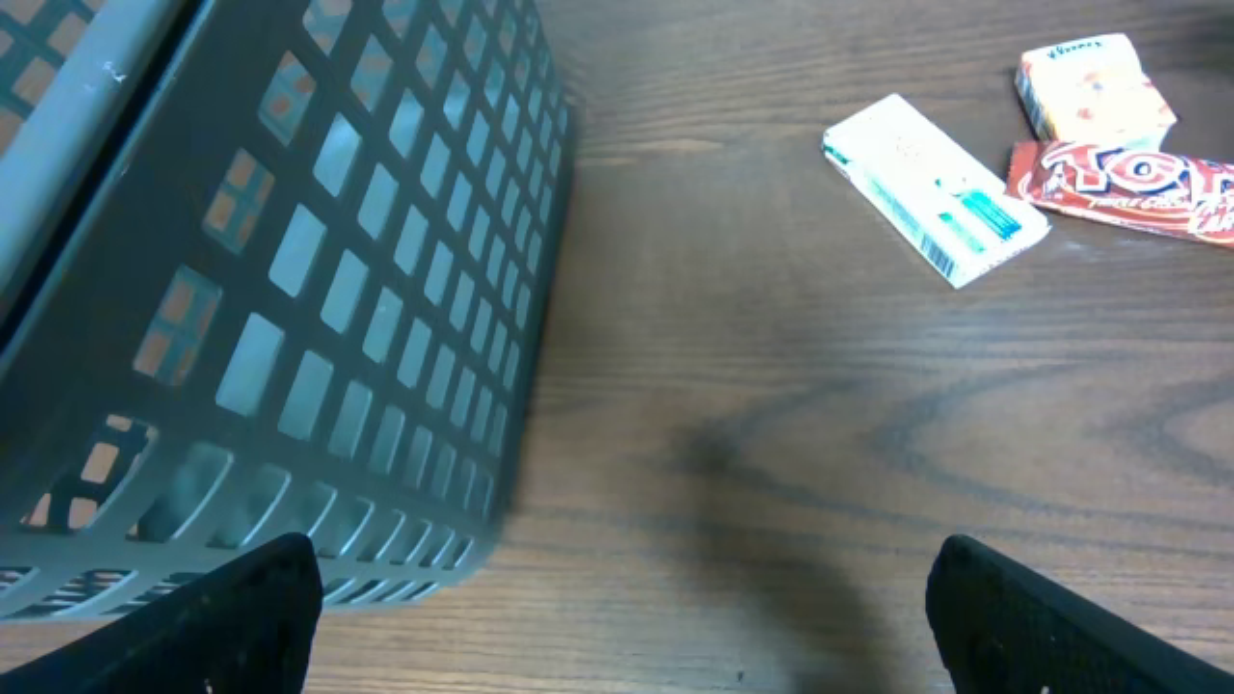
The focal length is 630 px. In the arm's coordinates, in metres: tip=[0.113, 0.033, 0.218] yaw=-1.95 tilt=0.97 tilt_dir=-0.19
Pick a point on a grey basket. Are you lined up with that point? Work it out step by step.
Grey basket: at (276, 270)
Going straight down, the gripper lands at: (747, 644)
Gap right in the image ≈ -0.099 m
Gap up in the image ≈ 0.081 m
Image right, in the arm's axes = (cos(yaw), sin(yaw)) = (cos(-1.95), sin(-1.95)) = (-0.370, -0.929)
Image up, in the arm's axes = (-sin(yaw), cos(yaw)) = (0.929, -0.370)
Move = gap right · image right + gap up · image up = -0.099 · (-0.370, -0.929) + 0.081 · (0.929, -0.370) = (0.112, 0.062) m
Target = tip + move = (0.113, 0.033) + (0.112, 0.062) = (0.225, 0.095) m
Length of the move = √(0.112² + 0.062²) = 0.128 m
Lined up (within 0.02 m)? 0.128 ≥ 0.02, so no
